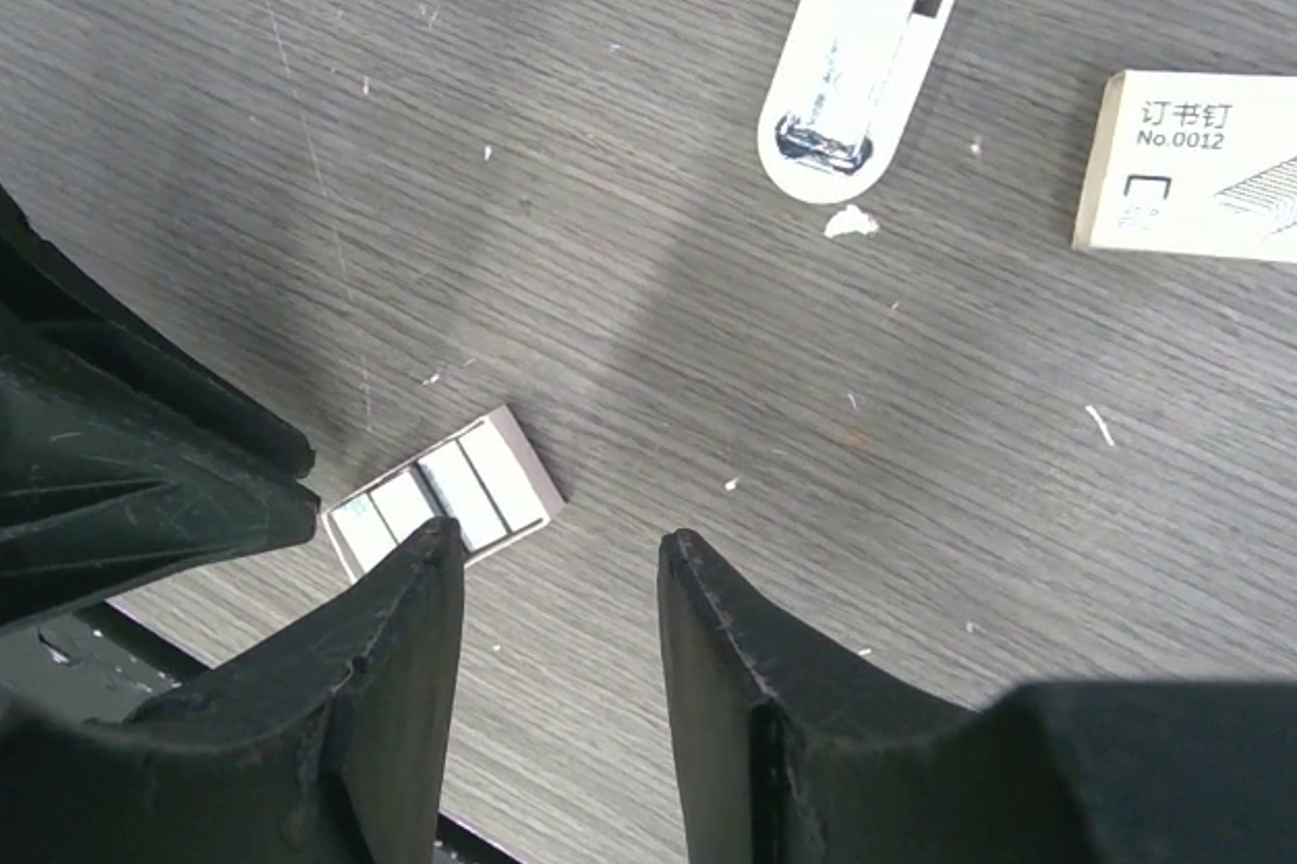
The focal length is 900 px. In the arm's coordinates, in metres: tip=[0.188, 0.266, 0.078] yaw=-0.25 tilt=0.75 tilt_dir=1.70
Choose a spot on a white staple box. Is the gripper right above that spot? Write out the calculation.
White staple box: pixel (1273, 168)
Going straight down, the gripper lands at: (651, 466)
Error right in the image ~ 0.110 m
Error up in the image ~ 0.063 m
Image right, in the arm's axes = (cos(yaw), sin(yaw)) = (cos(-0.25), sin(-0.25)) = (0.969, -0.247)
Image up, in the arm's axes = (-sin(yaw), cos(yaw)) = (0.247, 0.969)
Move = error right * image right + error up * image up = 0.110 * (0.969, -0.247) + 0.063 * (0.247, 0.969) = (0.122, 0.034) m
Goal = tip + move = (0.188, 0.266) + (0.122, 0.034) = (0.310, 0.300) m
Distance to move = sqrt(0.122**2 + 0.034**2) = 0.127 m
Lined up (within 0.02 m)? 0.127 >= 0.02, so no
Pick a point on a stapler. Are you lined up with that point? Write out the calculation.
Stapler: pixel (860, 56)
Going straight down, the gripper lands at: (651, 466)
Error right in the image ~ 0.042 m
Error up in the image ~ 0.085 m
Image right, in the arm's axes = (cos(yaw), sin(yaw)) = (cos(-0.25), sin(-0.25)) = (0.969, -0.247)
Image up, in the arm's axes = (-sin(yaw), cos(yaw)) = (0.247, 0.969)
Move = error right * image right + error up * image up = 0.042 * (0.969, -0.247) + 0.085 * (0.247, 0.969) = (0.062, 0.072) m
Goal = tip + move = (0.188, 0.266) + (0.062, 0.072) = (0.250, 0.338) m
Distance to move = sqrt(0.062**2 + 0.072**2) = 0.095 m
Lined up (within 0.02 m)? 0.095 >= 0.02, so no
